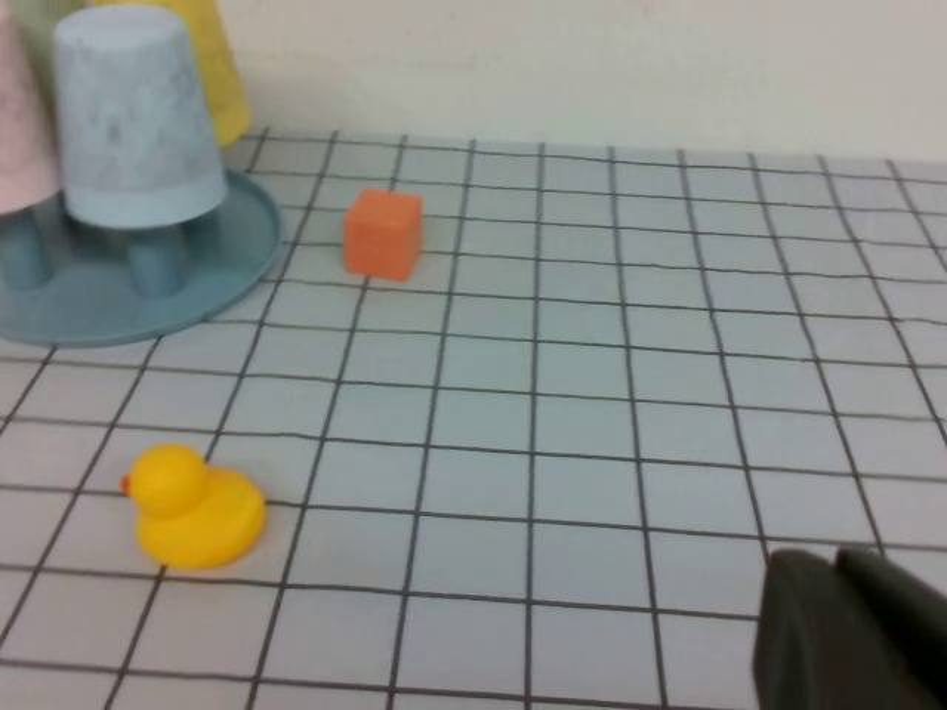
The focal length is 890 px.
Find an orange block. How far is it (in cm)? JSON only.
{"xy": [382, 221], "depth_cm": 47.1}
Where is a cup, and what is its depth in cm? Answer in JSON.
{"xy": [228, 104], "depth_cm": 46.8}
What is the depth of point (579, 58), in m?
0.578
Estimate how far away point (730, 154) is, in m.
0.611
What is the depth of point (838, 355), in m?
0.455
